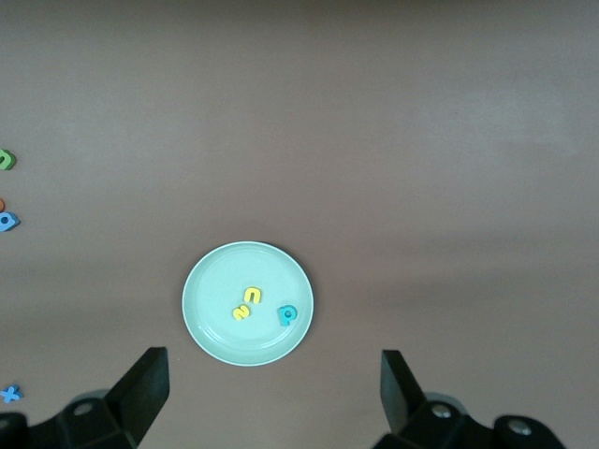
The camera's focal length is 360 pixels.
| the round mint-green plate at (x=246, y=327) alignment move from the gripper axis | 7.3 centimetres to the left, then 14.8 centimetres down |
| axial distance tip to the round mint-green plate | 39.4 centimetres |
